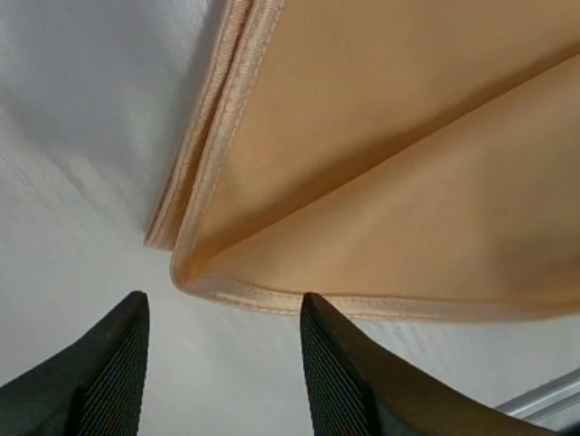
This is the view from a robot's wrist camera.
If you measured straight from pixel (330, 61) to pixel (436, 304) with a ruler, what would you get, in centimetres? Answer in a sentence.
Pixel (330, 61) and pixel (436, 304) are 11.4 cm apart.
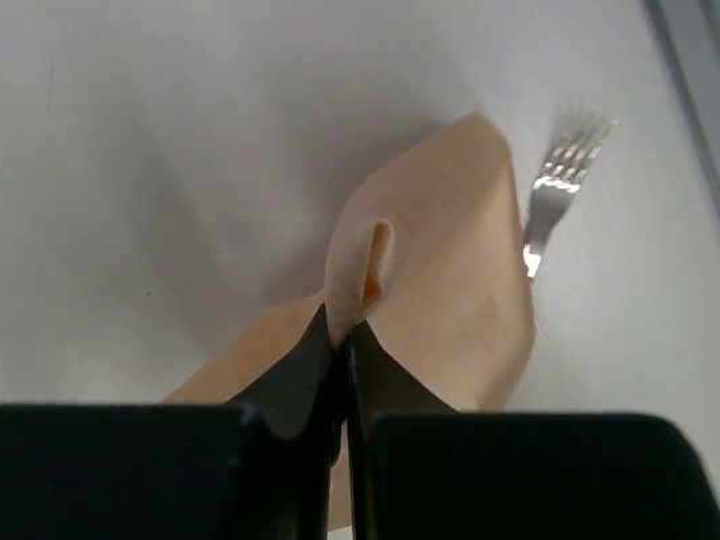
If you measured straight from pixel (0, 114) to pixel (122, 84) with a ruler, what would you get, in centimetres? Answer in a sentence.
Pixel (0, 114) and pixel (122, 84) are 8.0 cm apart.
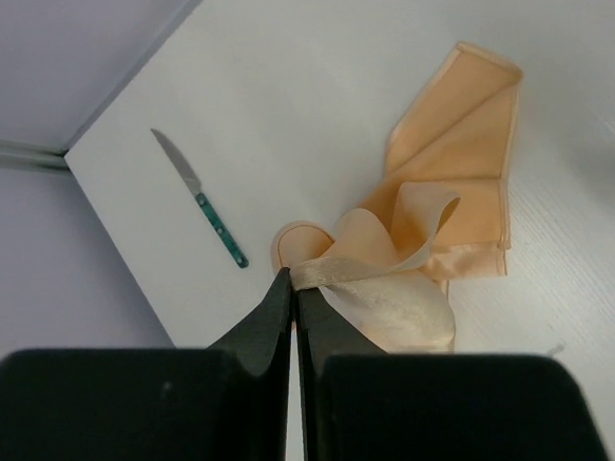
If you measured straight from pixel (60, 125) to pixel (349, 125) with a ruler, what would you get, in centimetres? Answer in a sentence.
Pixel (60, 125) and pixel (349, 125) are 42.7 cm apart.
